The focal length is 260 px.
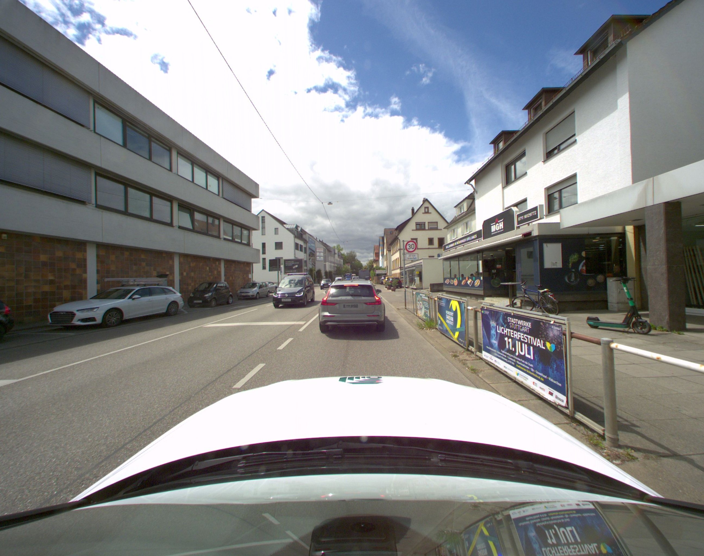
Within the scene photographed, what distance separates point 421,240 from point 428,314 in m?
35.4

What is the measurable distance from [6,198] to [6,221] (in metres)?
0.83

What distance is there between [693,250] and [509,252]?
5.96 m

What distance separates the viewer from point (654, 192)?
19.9 feet

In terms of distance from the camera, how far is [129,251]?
14.8 meters

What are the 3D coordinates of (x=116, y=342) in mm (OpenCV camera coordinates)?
(-6492, 1756, 7122)

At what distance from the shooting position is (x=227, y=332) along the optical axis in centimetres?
771

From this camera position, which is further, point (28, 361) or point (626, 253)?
point (626, 253)

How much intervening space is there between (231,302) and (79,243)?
785 cm

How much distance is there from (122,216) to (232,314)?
8.86 m

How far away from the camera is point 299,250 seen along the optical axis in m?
59.0

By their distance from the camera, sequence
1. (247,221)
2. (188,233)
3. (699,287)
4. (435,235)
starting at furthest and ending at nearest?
(435,235)
(247,221)
(188,233)
(699,287)

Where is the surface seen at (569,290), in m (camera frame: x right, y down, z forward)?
(7.47, 0.50, 9.27)

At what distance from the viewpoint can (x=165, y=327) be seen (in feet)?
30.9

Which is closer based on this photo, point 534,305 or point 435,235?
point 534,305

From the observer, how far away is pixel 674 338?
5.29m

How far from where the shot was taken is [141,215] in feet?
51.7

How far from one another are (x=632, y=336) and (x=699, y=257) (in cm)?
500

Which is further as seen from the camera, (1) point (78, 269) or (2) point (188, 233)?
(2) point (188, 233)

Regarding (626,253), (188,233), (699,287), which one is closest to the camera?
(699,287)

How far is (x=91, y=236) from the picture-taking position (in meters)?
12.3

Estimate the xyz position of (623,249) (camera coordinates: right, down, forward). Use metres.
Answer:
(9.34, -0.92, 9.25)

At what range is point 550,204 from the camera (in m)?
13.0
